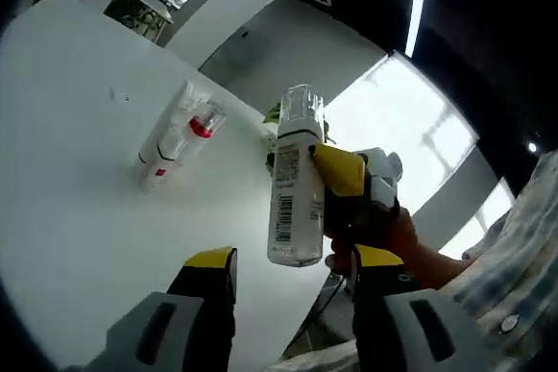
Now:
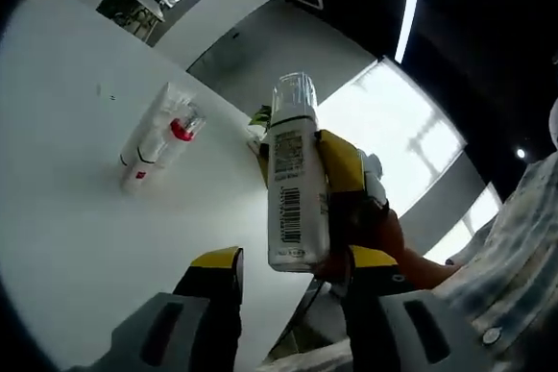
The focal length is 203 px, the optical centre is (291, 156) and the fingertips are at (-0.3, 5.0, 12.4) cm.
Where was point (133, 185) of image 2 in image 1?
[152, 182]
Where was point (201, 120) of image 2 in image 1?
[220, 117]
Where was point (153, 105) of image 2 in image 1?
[170, 104]
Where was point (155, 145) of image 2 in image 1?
[175, 143]
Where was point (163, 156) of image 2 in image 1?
[183, 153]
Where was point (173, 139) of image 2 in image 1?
[193, 137]
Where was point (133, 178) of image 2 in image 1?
[153, 175]
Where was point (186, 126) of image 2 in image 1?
[205, 123]
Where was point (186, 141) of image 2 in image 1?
[206, 138]
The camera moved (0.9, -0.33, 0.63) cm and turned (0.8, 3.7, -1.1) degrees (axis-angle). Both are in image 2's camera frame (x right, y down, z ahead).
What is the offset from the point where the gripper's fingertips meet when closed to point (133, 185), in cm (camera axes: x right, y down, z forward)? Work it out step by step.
Match in image 1: (152, 182)
Lens distortion: too large to triangulate
Depth ≈ 23.9 cm
Right of the camera ≈ -24.0 cm
Down from the camera ≈ 4.4 cm
Offset = (right, down, depth) − fingertips = (-24.0, 4.4, 23.9) − (-0.3, 5.0, 12.4) = (-23.7, -0.6, 11.5) cm
Would the fingertips close on that exact spot? no
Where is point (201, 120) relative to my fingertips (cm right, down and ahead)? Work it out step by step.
Match in image 1: (220, 117)
Lens distortion: small
With the camera's turn undone = (220, 117) rotated by (-0.8, -3.7, 1.1) degrees = (206, 117)
Disparity in x = 206 − 201 = 5 px, too small to triangulate
Depth ≈ 29.1 cm
Right of the camera ≈ -14.0 cm
Down from the camera ≈ -5.5 cm
Offset = (right, down, depth) − fingertips = (-14.0, -5.5, 29.1) − (-0.3, 5.0, 12.4) = (-13.7, -10.5, 16.7) cm
Would the fingertips close on that exact spot? no
